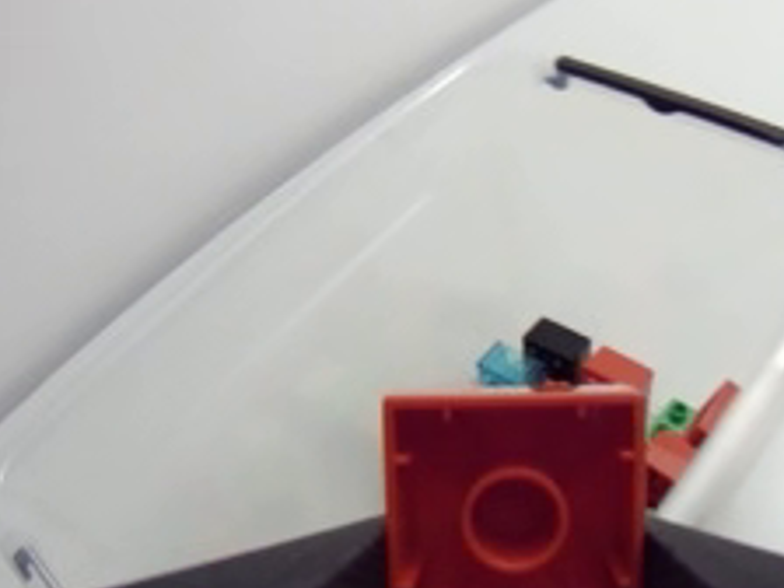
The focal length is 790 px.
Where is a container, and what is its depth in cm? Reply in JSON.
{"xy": [302, 309], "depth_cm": 30.0}
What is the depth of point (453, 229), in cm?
35.3
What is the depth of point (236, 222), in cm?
57.6
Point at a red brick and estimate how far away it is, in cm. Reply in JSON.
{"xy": [516, 512], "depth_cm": 9.2}
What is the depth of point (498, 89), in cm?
33.3
